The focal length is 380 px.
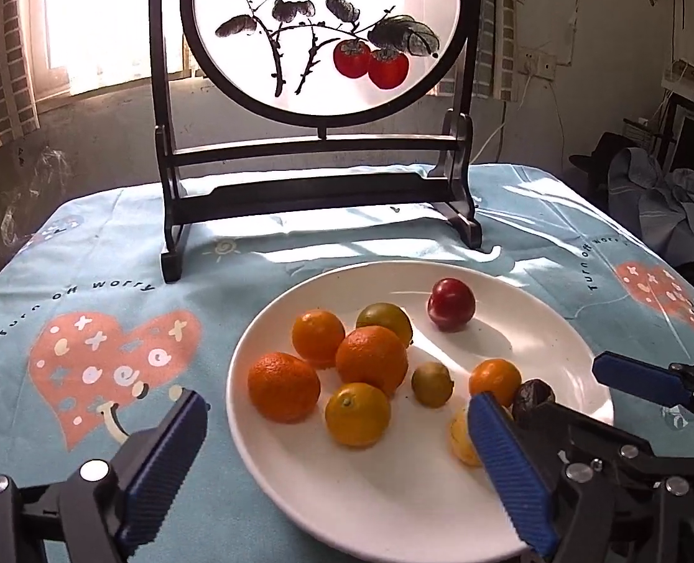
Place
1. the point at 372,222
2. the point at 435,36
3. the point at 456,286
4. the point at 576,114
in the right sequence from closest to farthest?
the point at 456,286 < the point at 435,36 < the point at 372,222 < the point at 576,114

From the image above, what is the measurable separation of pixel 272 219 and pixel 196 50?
0.740ft

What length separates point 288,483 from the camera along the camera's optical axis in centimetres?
17.7

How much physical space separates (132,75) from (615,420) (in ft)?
3.674

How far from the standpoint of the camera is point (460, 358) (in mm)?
279

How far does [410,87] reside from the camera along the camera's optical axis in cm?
36.6

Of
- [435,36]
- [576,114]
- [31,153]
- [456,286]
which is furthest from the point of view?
[576,114]

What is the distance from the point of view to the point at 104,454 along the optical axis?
0.623 feet

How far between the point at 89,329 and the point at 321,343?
0.671 feet

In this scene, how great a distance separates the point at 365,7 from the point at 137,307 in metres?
0.368

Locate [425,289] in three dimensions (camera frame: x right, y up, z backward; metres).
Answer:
(0.069, -0.007, -0.333)

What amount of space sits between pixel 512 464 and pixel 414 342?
0.685 feet

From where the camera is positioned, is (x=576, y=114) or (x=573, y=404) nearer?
(x=573, y=404)

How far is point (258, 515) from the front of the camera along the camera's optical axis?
0.588 ft

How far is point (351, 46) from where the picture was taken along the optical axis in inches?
13.44

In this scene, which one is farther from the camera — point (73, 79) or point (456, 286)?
point (73, 79)

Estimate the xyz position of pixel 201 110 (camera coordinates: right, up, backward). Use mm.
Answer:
(-377, 450, -880)

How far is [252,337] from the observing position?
256 millimetres

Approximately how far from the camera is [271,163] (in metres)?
1.002

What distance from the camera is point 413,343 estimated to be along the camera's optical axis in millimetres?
291

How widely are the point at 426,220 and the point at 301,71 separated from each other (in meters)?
0.237

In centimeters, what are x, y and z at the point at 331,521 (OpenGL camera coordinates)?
(-0.7, -11.7, -16.0)

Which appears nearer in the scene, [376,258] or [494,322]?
[494,322]
